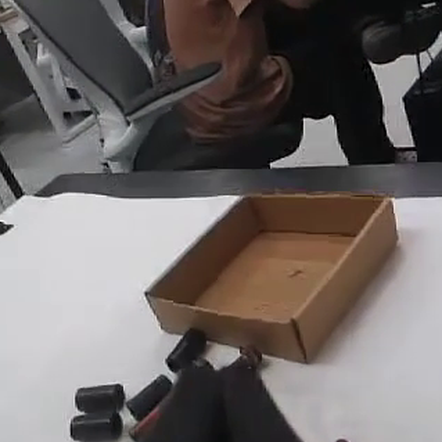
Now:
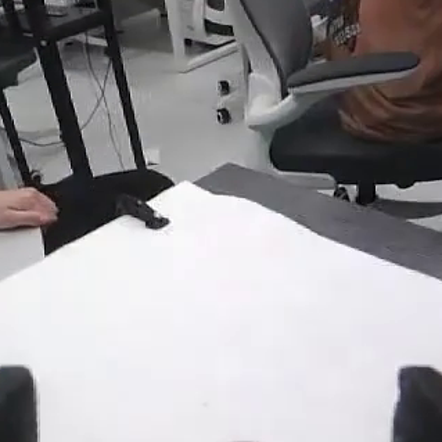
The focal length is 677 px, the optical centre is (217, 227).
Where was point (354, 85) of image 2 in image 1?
[177, 99]
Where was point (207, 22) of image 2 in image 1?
[69, 90]
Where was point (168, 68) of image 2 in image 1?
[52, 143]
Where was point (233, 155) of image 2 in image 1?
hidden
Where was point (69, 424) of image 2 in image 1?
out of view
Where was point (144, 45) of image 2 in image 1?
[27, 127]
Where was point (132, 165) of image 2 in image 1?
hidden
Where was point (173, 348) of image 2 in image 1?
[16, 299]
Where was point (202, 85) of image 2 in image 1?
[86, 148]
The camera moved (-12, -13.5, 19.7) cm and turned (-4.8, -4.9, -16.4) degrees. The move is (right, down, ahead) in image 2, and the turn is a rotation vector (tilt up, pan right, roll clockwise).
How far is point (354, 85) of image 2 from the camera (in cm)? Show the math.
Match in image 1: (177, 99)
Lens distortion: small
Without the rotation = (177, 99) rotated by (4.8, 4.9, 16.4) degrees = (281, 42)
Disparity in x = 281 - 354 = -73 px
Pixels from centre = 281 - 217 = 64 px
Depth = (focal length · move right - pixels from centre · move ahead) / disparity = (677 · (-12) - 64 · 19.7) / (-73) = (-8124 - 1260.8) / (-73) = -9384.8 / (-73) = 128.6 cm
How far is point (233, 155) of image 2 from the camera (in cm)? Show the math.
Match in image 1: hidden, so can't triangulate
Estimated depth ≈ 258.7 cm
